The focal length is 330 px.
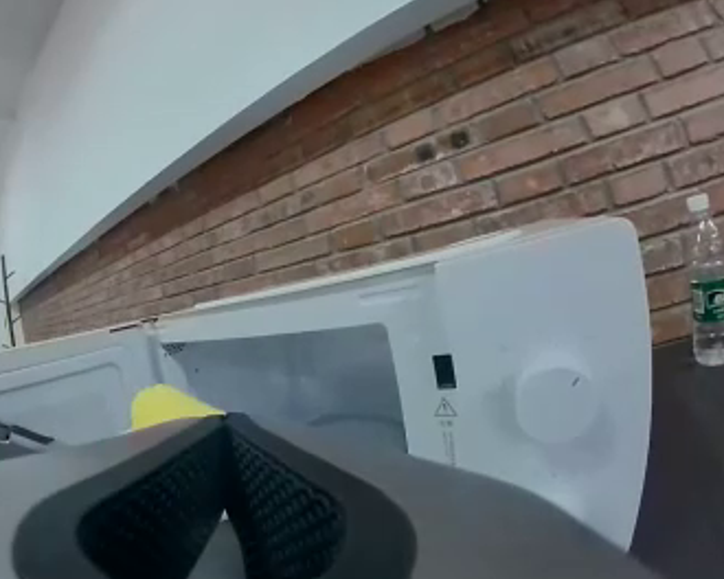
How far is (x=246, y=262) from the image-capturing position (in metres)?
0.889

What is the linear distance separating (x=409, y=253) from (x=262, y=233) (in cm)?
38.9

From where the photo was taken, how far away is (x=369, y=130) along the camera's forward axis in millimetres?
690

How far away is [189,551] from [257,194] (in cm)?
85.6

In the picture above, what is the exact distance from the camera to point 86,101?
0.970 metres

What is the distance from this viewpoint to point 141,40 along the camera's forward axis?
0.769 m

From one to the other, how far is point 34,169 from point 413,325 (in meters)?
2.562

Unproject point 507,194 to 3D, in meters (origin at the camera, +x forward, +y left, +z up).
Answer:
(0.623, -0.275, 0.167)

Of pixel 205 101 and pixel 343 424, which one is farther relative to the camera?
pixel 205 101

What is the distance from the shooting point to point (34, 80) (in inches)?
50.85

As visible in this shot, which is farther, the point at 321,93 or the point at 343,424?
the point at 321,93

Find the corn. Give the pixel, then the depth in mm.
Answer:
[174,409], 196 mm

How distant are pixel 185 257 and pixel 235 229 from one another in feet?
0.875

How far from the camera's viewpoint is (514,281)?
0.166 m

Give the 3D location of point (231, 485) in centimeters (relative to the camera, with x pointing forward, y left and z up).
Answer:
(9.7, 3.8, -6.6)

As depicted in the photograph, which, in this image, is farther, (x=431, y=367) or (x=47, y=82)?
(x=47, y=82)

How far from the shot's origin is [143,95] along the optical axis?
2.635 ft

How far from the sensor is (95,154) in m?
0.981
